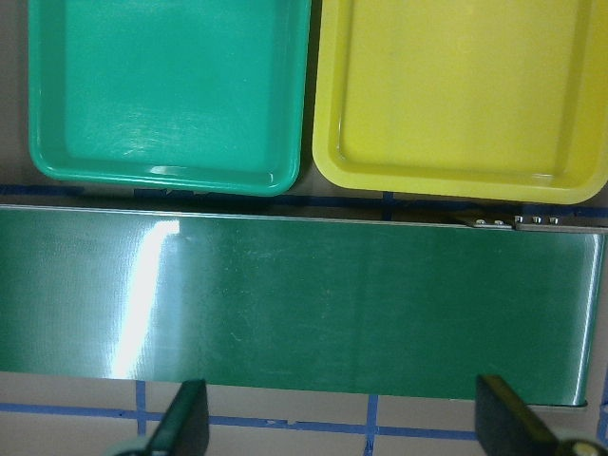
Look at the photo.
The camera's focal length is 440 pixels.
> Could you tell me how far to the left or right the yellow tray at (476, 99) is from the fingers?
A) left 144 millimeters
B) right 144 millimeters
B) right 144 millimeters
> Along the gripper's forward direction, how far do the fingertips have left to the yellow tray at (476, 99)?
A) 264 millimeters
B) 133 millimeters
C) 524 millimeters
A) 264 millimeters
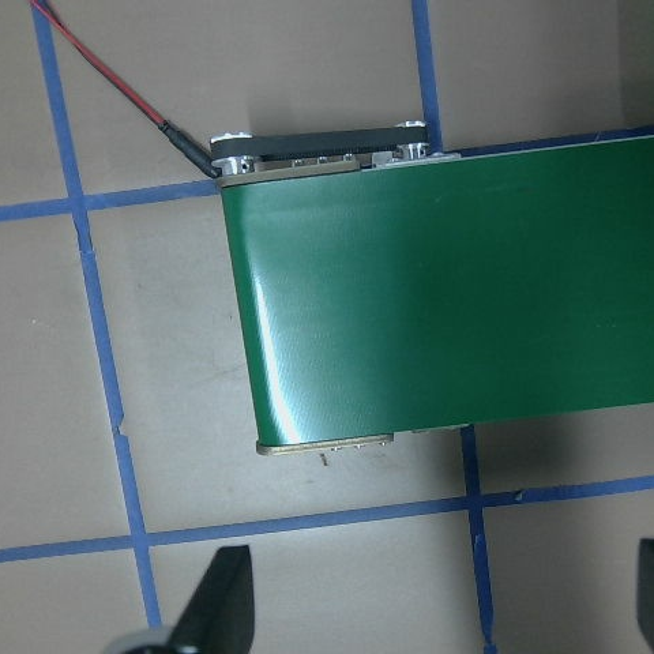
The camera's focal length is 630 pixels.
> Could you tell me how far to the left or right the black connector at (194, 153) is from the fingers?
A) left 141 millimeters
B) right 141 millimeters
A) left 141 millimeters
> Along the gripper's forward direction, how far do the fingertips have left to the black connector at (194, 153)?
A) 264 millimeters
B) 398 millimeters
A) 264 millimeters
